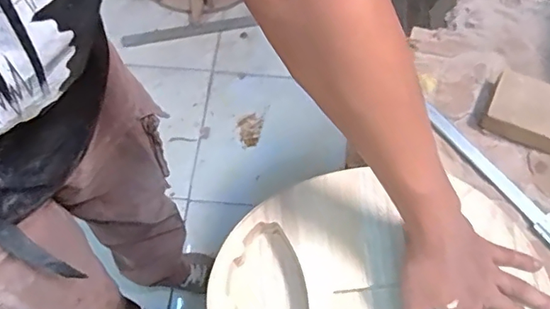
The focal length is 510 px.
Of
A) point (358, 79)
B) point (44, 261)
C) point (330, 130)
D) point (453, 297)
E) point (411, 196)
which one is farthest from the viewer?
point (330, 130)

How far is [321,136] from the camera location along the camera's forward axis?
1348mm

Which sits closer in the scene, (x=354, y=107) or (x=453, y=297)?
(x=354, y=107)

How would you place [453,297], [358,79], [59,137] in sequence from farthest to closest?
1. [59,137]
2. [453,297]
3. [358,79]

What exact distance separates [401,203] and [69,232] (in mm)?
438

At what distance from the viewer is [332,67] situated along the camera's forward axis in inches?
13.00

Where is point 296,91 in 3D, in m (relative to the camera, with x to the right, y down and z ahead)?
(0.062, -0.172, 1.423)

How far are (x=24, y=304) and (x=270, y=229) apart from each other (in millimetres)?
306

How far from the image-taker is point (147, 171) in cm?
75.6

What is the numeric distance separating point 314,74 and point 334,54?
0.021 meters

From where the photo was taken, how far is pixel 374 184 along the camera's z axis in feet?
1.726

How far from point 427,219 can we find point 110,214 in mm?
553

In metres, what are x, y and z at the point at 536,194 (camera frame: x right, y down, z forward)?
(0.295, 0.045, 0.560)

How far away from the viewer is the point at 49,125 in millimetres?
476

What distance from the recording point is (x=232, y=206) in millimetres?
1297

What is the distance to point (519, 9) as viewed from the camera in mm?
667

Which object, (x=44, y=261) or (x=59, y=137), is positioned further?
(x=44, y=261)

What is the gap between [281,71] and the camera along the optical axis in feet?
4.788

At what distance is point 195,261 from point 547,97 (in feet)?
2.861

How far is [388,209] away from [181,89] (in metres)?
1.035

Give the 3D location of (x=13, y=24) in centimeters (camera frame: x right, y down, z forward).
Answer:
(-13.1, -6.4, 27.0)

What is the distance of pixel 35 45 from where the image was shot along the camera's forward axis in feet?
0.957
